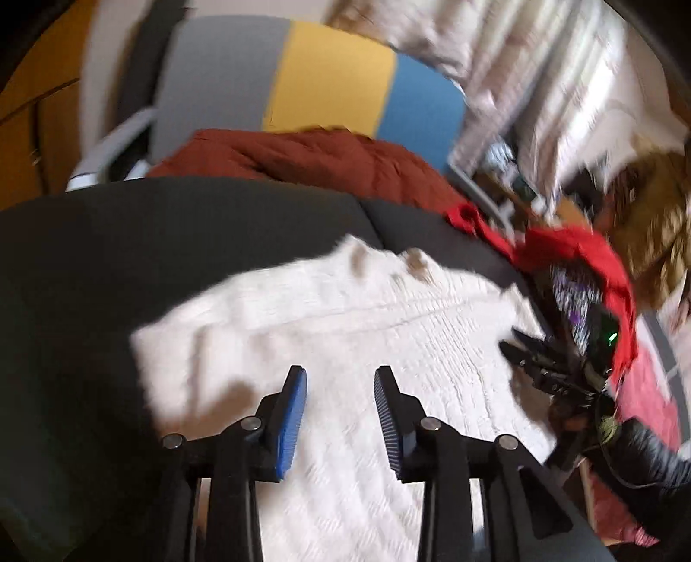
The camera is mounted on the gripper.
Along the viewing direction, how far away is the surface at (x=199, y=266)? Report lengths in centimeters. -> 23.9 centimeters
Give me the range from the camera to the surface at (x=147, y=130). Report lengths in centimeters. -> 54.8 centimeters
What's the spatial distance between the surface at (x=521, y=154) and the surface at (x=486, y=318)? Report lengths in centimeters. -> 150.3 centimeters
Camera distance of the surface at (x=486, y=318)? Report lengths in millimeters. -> 299 millimeters
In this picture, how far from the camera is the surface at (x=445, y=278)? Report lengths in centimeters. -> 32.3 centimeters
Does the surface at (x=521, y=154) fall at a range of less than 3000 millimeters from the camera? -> yes
